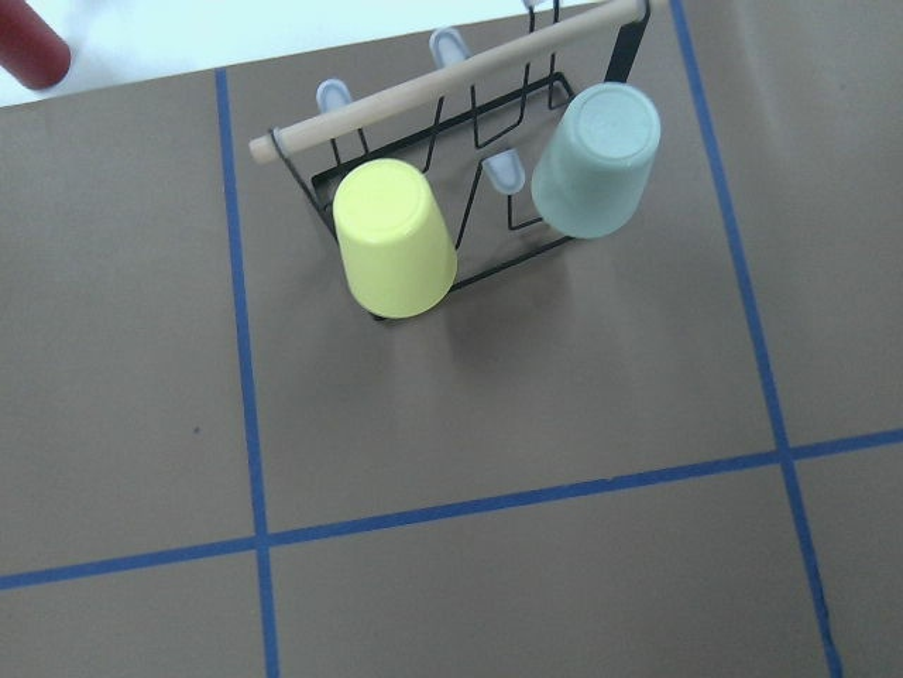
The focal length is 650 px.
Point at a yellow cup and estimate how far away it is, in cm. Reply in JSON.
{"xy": [400, 260], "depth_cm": 38.9}
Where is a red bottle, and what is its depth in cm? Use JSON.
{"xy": [35, 55], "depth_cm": 65.5}
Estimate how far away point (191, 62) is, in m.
0.694
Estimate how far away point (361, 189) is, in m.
0.378
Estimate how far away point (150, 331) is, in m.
0.536
